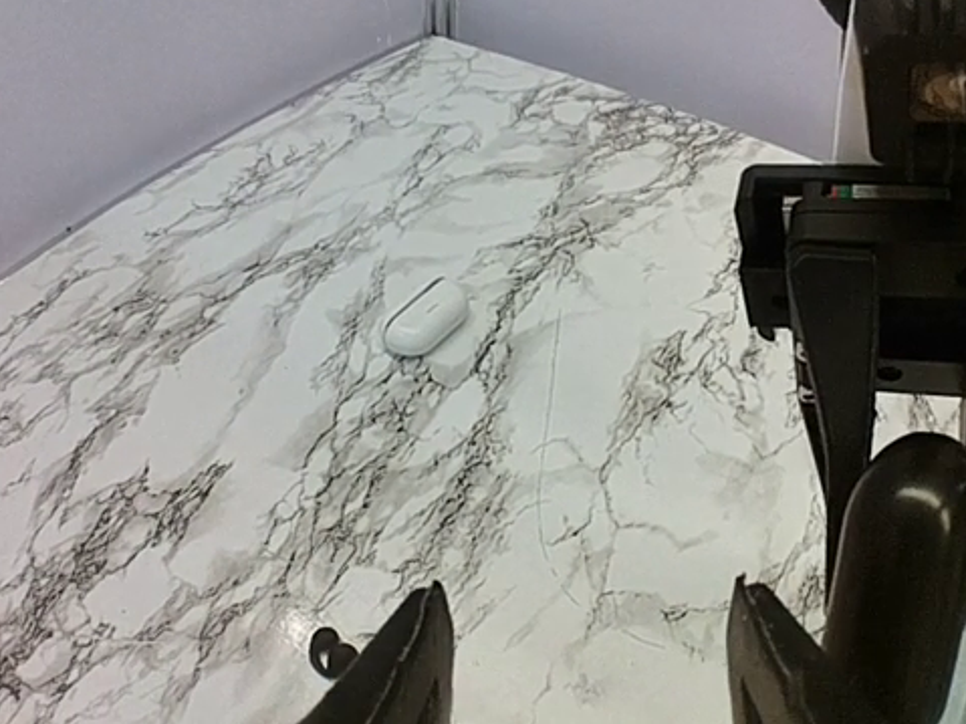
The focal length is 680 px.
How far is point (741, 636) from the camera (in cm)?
8.4
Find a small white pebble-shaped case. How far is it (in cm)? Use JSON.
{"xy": [416, 327], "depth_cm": 42.1}
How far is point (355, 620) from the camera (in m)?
0.294
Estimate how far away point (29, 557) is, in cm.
27.9
